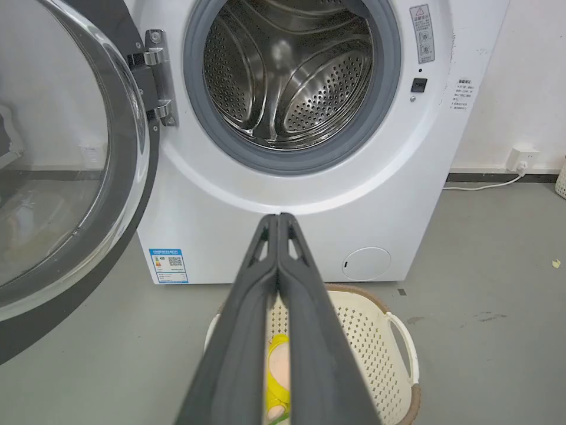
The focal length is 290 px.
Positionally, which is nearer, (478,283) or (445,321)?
(445,321)

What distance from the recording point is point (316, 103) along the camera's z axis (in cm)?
78.6

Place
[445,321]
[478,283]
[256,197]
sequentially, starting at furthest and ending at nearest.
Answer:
[478,283], [445,321], [256,197]

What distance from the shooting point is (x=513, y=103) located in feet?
3.26

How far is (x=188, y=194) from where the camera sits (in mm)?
536

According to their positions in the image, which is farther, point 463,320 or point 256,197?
point 463,320

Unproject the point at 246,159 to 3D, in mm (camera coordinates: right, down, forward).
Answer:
(-69, -96, 523)

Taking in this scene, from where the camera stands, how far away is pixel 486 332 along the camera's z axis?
0.63m

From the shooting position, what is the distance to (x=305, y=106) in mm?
803

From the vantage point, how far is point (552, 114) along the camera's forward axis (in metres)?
1.02

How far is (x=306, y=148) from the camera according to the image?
538 mm

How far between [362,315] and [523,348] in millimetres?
392

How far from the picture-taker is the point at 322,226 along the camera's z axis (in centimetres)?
59.2

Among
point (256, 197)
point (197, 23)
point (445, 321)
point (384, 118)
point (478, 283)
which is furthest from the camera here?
point (478, 283)

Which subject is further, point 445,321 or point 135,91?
point 445,321

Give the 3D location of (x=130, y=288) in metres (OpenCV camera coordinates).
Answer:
(-0.375, 0.186, 0.706)

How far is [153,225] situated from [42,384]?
1.161 feet

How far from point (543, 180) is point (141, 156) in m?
1.54

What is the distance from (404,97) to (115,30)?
0.42 m

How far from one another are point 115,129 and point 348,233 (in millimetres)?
456

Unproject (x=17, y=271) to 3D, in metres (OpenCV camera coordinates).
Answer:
(-0.279, 0.062, 0.294)

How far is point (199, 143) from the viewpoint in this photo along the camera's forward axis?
1.638 ft

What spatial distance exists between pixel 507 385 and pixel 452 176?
81.3 centimetres
